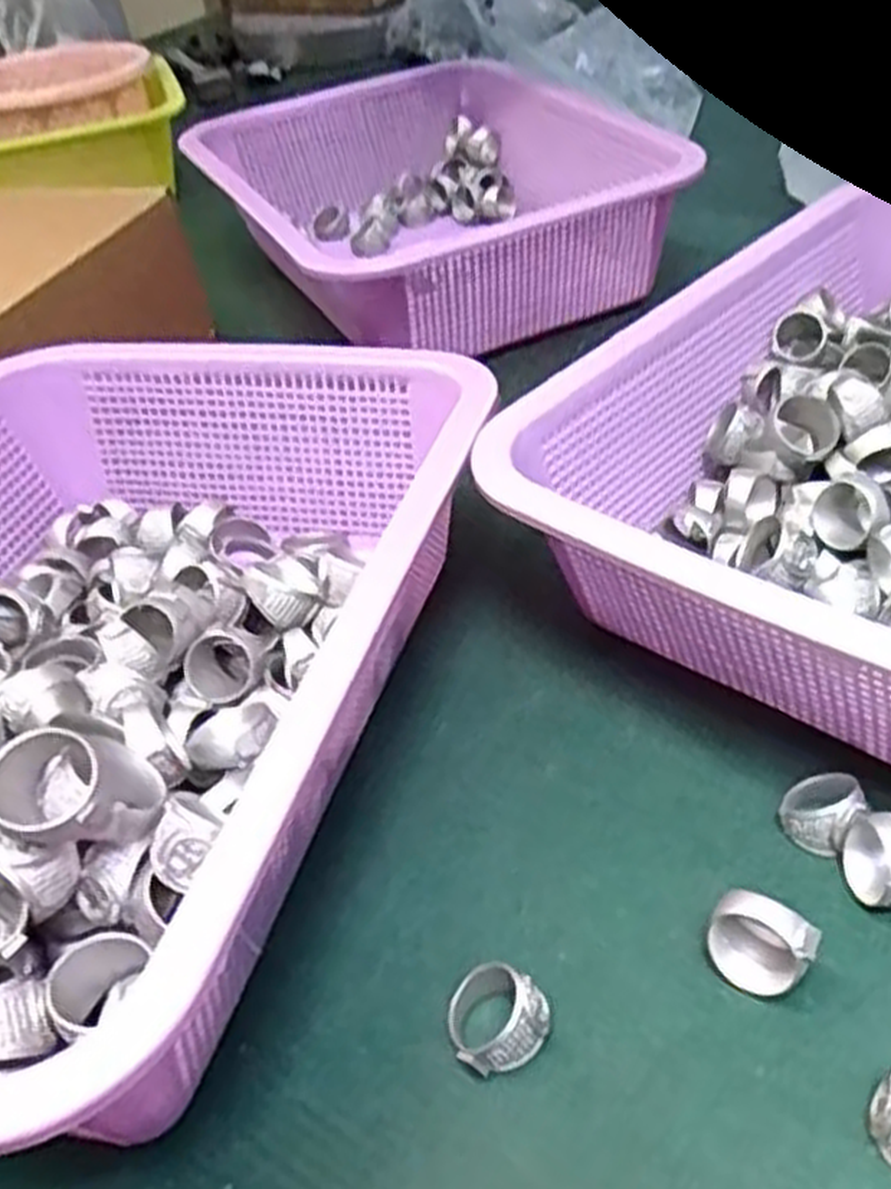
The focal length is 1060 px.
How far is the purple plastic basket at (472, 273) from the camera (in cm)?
64.8
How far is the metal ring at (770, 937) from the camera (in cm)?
28.0
